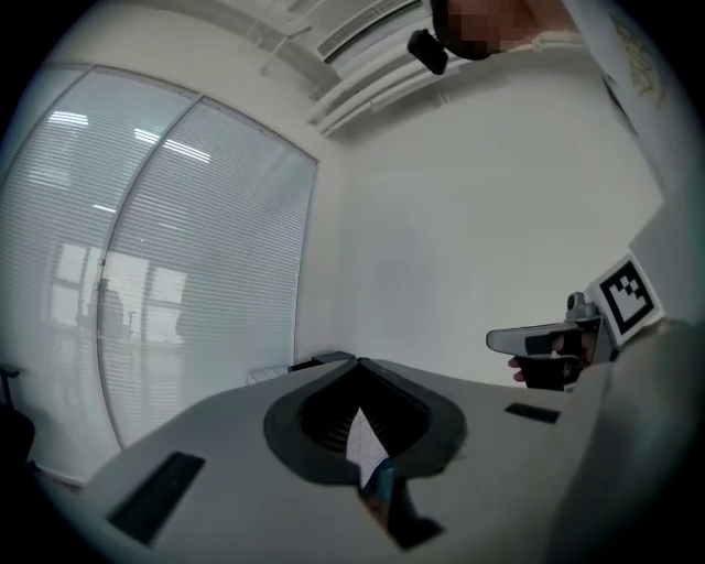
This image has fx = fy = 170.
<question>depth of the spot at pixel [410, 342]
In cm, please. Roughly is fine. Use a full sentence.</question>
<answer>The camera sees the spot at pixel [410, 342] at a depth of 82 cm.</answer>
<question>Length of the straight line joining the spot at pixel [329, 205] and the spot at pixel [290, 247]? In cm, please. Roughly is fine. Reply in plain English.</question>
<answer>Straight-line distance, the spot at pixel [329, 205] to the spot at pixel [290, 247]: 53 cm.</answer>
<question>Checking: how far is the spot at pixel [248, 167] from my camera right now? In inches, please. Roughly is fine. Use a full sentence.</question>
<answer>The spot at pixel [248, 167] is at a depth of 31 in.</answer>
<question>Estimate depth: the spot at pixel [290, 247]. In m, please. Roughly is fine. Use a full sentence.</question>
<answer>Measured from the camera, the spot at pixel [290, 247] is 1.02 m away.</answer>
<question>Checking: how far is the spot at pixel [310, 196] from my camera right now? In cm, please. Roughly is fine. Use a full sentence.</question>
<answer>Seen from the camera, the spot at pixel [310, 196] lies at a depth of 115 cm.</answer>
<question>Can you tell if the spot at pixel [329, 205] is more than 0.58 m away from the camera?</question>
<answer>yep</answer>
